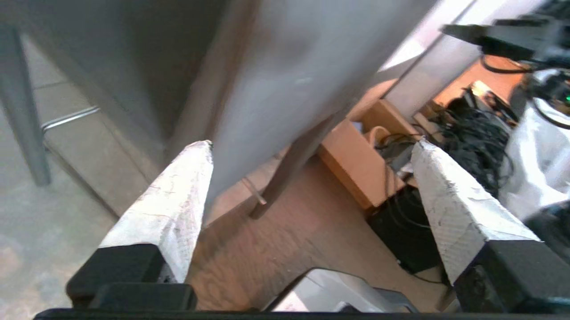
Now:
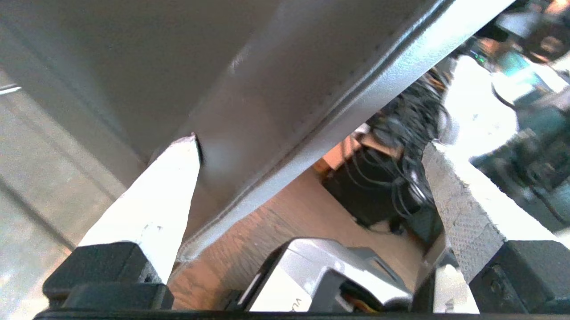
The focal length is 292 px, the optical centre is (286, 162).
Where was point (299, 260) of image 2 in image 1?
[316, 290]
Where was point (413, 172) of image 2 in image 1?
hidden
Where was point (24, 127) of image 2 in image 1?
[116, 146]
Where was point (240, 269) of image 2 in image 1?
[269, 292]
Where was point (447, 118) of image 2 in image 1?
[510, 163]
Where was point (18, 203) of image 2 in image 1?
[101, 205]
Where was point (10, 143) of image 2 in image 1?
[105, 158]
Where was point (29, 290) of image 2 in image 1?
hidden
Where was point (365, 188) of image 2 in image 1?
[409, 230]
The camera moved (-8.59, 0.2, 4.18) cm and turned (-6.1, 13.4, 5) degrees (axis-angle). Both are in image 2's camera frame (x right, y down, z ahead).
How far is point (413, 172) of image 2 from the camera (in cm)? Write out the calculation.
Match in image 1: hidden, so can't triangulate
Depth ≈ 90.1 cm
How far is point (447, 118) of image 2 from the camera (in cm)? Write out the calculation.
Match in image 1: (510, 163)
Lens distortion: small
Corrected for the turn = (510, 163) rotated by (6.1, -13.4, -5) degrees = (416, 119)
Disparity in x = 416 - 447 = -31 px
Pixels from centre = 416 - 286 = 130 px
Depth = (focal length * move right - pixels from centre * move ahead) / disparity = (292 * (-8.59) - 130 * 4.18) / (-31) = (-2508.28 - 543.4) / (-31) = -3051.68 / (-31) = 98.4 cm
